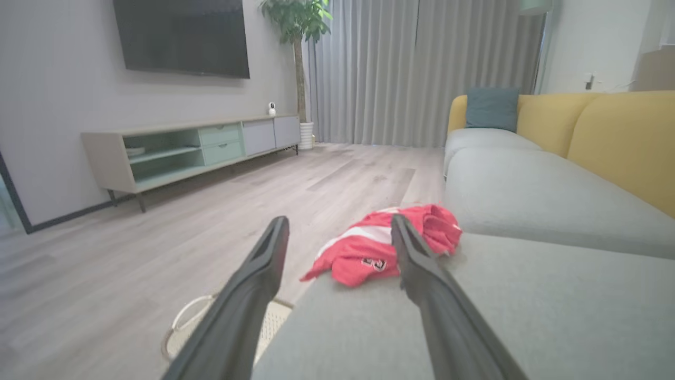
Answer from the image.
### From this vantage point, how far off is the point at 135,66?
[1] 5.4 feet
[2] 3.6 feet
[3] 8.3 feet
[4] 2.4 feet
1

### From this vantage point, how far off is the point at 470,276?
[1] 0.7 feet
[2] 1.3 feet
2

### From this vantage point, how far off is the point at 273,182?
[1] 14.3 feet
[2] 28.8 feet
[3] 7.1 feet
3

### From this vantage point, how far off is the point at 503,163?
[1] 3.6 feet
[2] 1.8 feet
1

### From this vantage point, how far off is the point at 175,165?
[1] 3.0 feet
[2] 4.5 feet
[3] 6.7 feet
3

